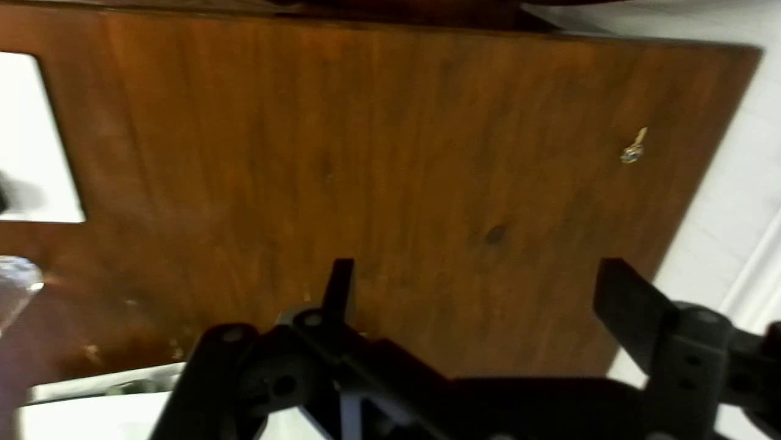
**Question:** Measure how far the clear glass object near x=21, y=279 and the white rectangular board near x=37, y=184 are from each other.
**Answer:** 152 mm.

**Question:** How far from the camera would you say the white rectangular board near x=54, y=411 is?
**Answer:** 688 mm.

